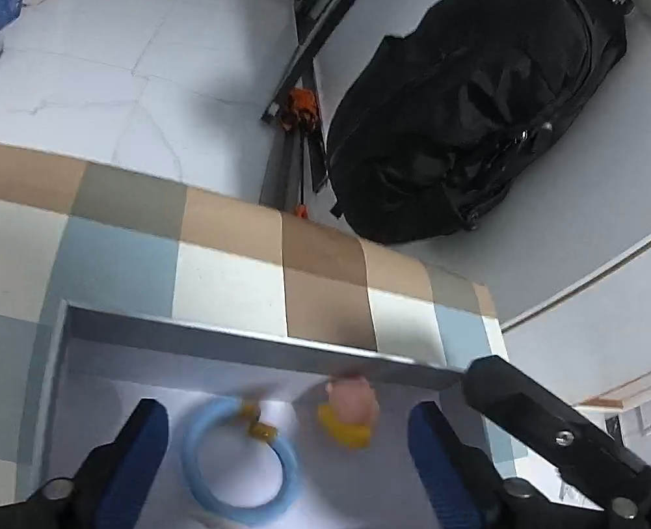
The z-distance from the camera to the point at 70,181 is 186 mm.
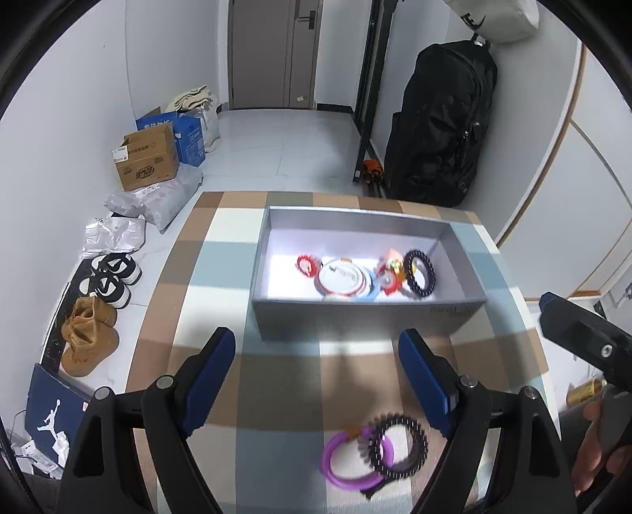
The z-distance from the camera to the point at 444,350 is 195 mm.
